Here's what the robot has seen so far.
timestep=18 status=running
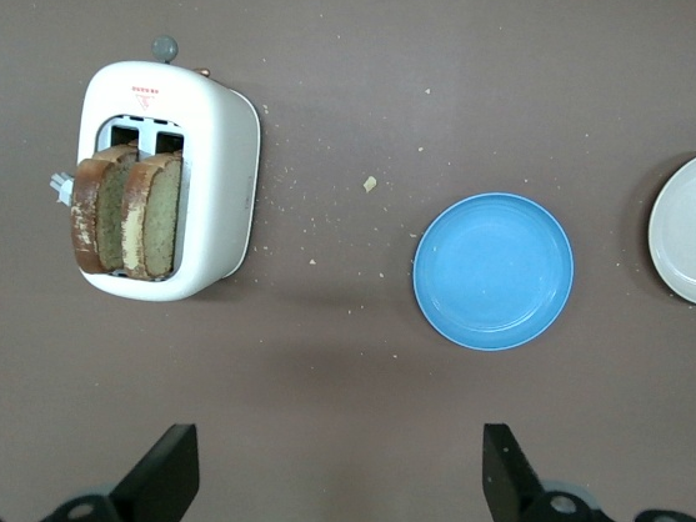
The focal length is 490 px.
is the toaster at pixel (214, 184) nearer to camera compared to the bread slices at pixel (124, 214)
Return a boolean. False
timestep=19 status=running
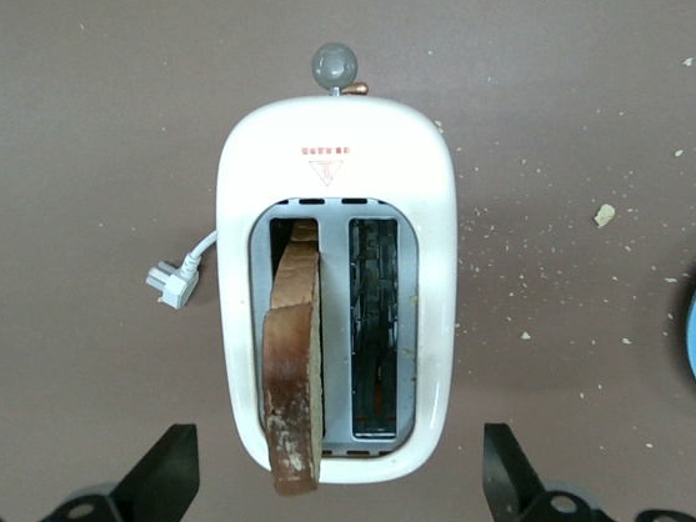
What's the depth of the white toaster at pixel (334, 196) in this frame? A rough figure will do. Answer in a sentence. The distance from the camera to the white toaster at pixel (334, 196) is 247 mm.
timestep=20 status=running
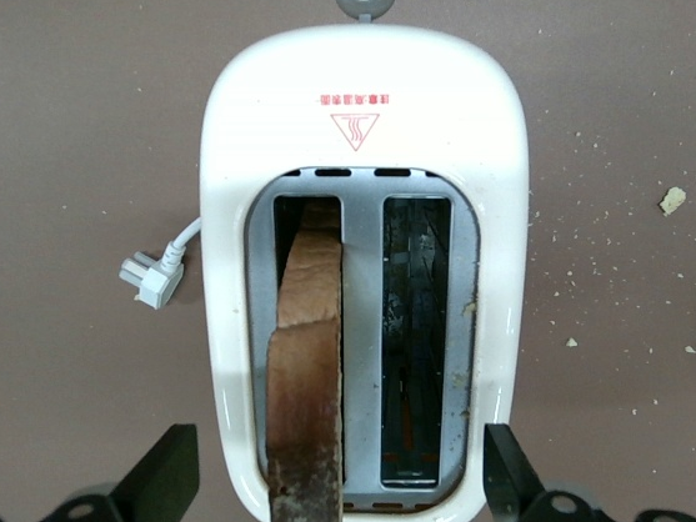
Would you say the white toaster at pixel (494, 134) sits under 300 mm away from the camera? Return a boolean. True
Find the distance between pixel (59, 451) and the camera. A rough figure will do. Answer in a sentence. Pixel (59, 451) lies at roughly 416 mm from the camera.
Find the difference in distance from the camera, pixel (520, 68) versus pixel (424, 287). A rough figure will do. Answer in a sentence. From the viewpoint, pixel (520, 68) is farther than pixel (424, 287) by approximately 105 mm.
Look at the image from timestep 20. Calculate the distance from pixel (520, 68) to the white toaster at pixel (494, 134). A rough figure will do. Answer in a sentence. The straight-line distance between pixel (520, 68) and the white toaster at pixel (494, 134) is 174 mm.
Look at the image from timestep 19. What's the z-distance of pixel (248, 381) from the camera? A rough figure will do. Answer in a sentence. The distance from the camera to pixel (248, 381) is 274 mm.
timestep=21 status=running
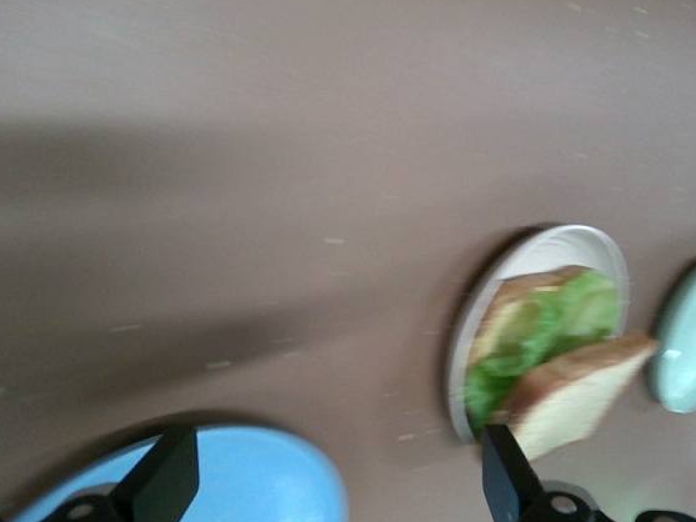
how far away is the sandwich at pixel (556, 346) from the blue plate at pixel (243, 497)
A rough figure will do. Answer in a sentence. Going straight from the blue plate at pixel (243, 497) to the sandwich at pixel (556, 346) covers 241 mm.
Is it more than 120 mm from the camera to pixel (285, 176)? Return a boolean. True
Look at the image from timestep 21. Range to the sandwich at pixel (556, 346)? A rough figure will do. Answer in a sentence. Measured from the camera, the sandwich at pixel (556, 346) is 357 mm away.
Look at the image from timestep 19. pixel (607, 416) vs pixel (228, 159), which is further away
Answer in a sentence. Depth comparison of pixel (607, 416) and pixel (228, 159): the farther is pixel (607, 416).
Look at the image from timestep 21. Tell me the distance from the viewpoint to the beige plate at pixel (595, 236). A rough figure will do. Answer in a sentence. The beige plate at pixel (595, 236) lies at roughly 383 mm from the camera.
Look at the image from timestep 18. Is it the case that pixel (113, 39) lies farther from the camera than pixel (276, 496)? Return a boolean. False
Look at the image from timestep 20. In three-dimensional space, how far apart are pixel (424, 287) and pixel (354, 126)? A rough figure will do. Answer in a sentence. Going straight from pixel (424, 287) to pixel (354, 126) covers 75 mm.
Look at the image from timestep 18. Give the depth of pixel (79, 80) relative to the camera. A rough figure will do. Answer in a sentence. Along the camera's viewing axis, pixel (79, 80) is 598 mm out.
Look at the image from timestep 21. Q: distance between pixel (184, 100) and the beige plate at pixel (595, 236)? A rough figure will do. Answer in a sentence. Taking depth into account, pixel (184, 100) and the beige plate at pixel (595, 236) are 323 mm apart.
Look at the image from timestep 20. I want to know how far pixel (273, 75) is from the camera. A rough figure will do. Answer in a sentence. The distance from the camera to pixel (273, 75) is 170 mm.
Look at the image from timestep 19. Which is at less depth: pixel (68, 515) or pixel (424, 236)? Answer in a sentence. Checking pixel (68, 515) against pixel (424, 236), the one with less depth is pixel (68, 515).
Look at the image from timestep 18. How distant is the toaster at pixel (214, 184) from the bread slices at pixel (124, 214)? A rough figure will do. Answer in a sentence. The segment joining the bread slices at pixel (124, 214) and the toaster at pixel (214, 184) has a length of 94 mm.
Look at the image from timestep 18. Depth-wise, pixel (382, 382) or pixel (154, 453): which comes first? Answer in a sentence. From the camera's viewpoint, the closer of pixel (382, 382) and pixel (154, 453) is pixel (154, 453).
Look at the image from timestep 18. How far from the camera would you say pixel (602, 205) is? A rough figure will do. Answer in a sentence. The camera's distance to pixel (602, 205) comes out to 592 mm.
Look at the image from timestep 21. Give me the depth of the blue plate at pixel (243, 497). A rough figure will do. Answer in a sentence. The photo places the blue plate at pixel (243, 497) at a depth of 298 mm.
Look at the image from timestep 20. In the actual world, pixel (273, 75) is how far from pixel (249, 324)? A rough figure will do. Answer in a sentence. Measured in 3D, the distance from pixel (273, 75) to pixel (249, 324) is 95 mm.
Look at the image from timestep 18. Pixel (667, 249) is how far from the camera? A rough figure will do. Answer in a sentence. The camera is separated from pixel (667, 249) by 587 mm.
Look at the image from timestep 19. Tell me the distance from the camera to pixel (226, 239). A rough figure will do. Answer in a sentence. The camera's distance to pixel (226, 239) comes out to 256 mm.
